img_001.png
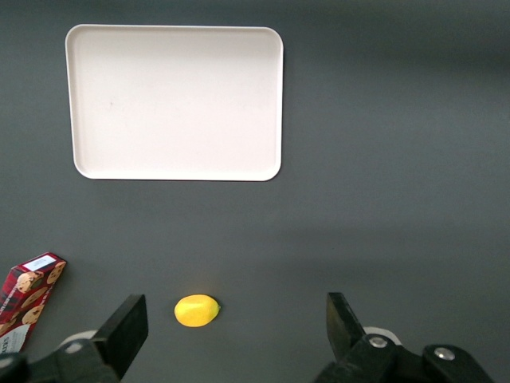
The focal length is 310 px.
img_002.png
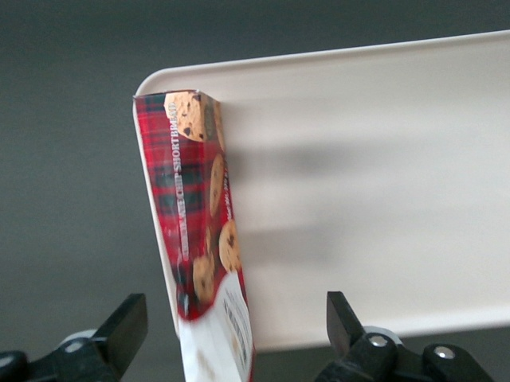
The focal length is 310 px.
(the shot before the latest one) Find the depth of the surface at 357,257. Approximately 23.6 inches.
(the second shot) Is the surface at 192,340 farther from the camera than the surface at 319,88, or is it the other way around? Probably the surface at 319,88.
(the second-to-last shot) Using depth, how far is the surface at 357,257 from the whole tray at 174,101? Looks like 17.8 inches.
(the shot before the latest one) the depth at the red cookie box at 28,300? Depth: 22.0 inches.
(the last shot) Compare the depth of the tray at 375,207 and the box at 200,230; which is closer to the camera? That's the box.
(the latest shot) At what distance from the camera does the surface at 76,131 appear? The depth is 10.8 inches.
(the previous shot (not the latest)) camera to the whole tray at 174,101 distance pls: That's 22.0 inches.
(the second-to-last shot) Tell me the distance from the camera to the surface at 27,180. Approximately 22.9 inches.
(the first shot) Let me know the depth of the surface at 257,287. Estimated at 24.0 inches.
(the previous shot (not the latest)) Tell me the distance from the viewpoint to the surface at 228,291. Somewhere near 24.1 inches.
